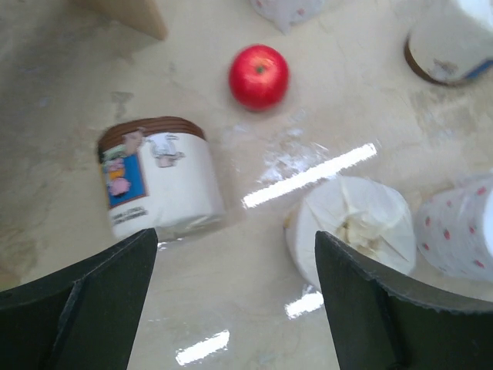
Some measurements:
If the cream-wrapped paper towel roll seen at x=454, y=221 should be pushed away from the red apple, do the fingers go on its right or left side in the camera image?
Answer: left
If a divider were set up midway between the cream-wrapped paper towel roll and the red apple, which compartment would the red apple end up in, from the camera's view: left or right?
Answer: left
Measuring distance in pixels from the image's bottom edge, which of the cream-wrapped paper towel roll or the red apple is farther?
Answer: the red apple
